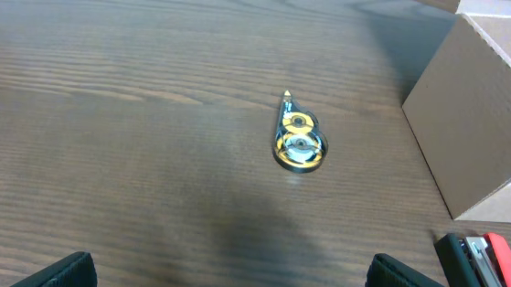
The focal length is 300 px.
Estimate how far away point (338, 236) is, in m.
0.221
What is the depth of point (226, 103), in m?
0.305
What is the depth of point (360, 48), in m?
0.375
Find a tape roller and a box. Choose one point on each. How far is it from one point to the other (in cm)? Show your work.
Tape roller: at (301, 145), depth: about 25.7 cm
Box: at (461, 105), depth: about 22.5 cm
Offset across the image: about 11.9 cm
Depth offset = 25.7 - 22.5 = 3.2 cm
Straight-line distance = sqrt(offset across the image^2 + depth offset^2) = sqrt(11.9^2 + 3.2^2) = 12.3 cm
